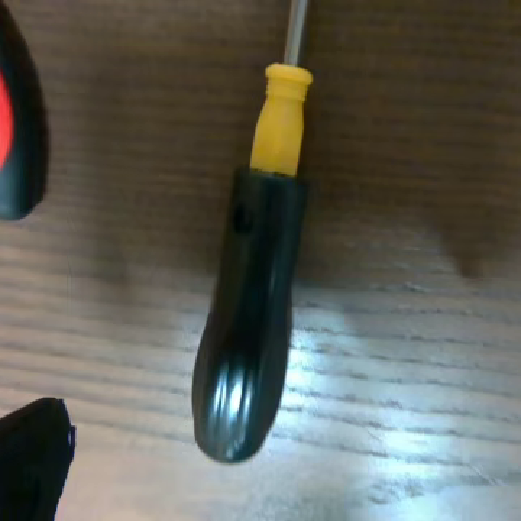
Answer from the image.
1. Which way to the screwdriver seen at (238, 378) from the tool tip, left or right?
left
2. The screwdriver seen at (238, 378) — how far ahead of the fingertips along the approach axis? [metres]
0.017 metres
